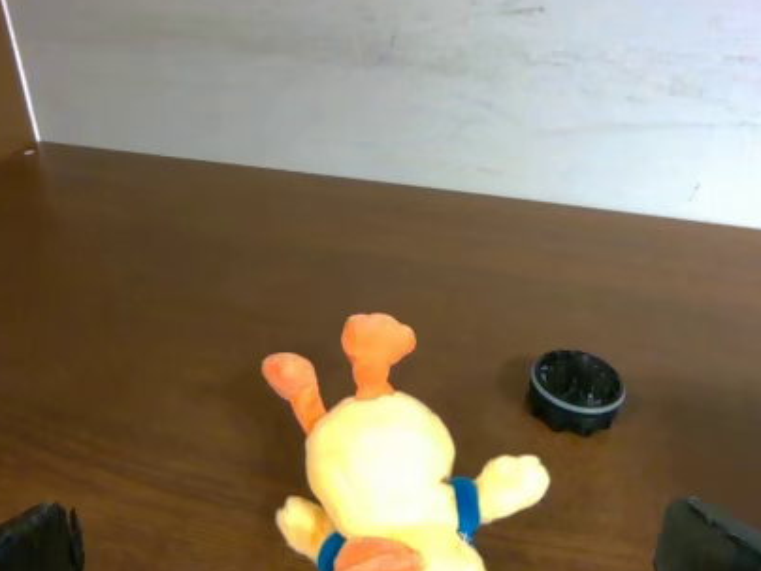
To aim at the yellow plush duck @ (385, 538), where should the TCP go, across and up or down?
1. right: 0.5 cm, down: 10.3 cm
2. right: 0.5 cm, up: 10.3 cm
1.
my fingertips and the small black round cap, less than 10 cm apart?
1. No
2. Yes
1.
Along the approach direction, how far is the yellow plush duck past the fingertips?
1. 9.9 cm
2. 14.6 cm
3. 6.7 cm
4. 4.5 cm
1.
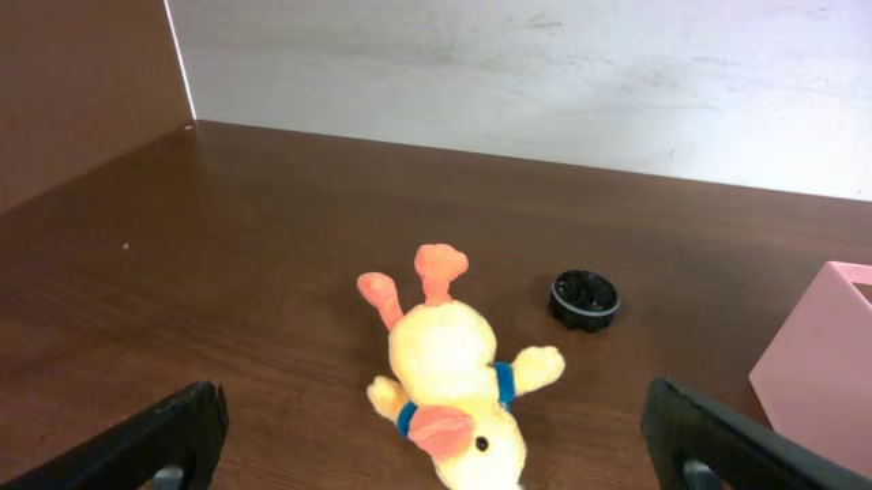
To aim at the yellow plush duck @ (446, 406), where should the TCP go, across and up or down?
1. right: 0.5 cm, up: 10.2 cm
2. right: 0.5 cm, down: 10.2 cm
2.
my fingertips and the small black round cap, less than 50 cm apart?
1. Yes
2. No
1.
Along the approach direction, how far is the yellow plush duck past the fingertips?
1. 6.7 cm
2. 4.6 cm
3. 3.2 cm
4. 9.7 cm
4.
